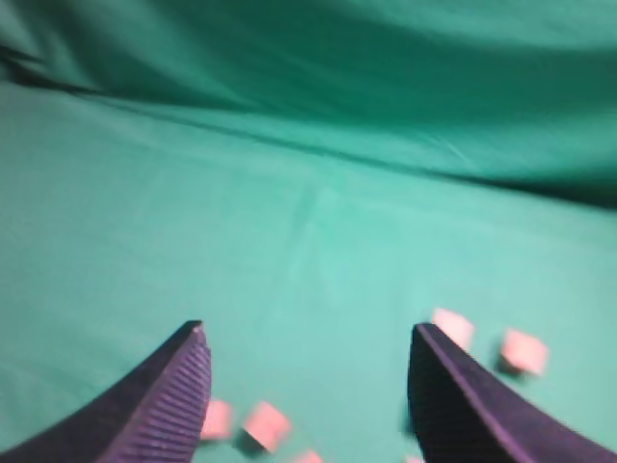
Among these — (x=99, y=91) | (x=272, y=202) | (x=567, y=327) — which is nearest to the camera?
(x=567, y=327)

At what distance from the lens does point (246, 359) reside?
1.665 feet

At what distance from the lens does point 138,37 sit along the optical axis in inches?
24.47

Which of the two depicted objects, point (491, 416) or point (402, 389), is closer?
point (491, 416)

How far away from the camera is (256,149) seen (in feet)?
2.21

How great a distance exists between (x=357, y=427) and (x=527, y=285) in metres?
0.24

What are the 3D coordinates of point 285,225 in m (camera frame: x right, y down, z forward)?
(-0.032, 0.014, 0.600)

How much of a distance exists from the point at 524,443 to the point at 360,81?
1.766 ft

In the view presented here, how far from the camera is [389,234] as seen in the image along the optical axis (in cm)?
57.8

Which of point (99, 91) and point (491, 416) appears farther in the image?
point (99, 91)

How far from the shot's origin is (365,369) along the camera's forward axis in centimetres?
49.1

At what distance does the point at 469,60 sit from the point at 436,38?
0.142 ft

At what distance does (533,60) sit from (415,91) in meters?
0.13

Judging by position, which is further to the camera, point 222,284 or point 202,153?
point 202,153

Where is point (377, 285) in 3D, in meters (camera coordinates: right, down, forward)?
(0.077, 0.083, 0.544)

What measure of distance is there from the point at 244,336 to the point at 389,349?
15.9 centimetres

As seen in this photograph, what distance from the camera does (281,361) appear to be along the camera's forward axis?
0.50 metres

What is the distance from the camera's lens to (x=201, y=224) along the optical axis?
61.2cm

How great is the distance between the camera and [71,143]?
27.99 inches

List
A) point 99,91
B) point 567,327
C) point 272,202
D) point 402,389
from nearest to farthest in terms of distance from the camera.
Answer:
point 402,389 < point 567,327 < point 272,202 < point 99,91

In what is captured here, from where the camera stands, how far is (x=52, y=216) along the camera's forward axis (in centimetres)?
64.2

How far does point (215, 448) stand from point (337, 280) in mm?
214

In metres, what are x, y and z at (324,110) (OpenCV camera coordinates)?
(0.018, -0.139, 0.636)
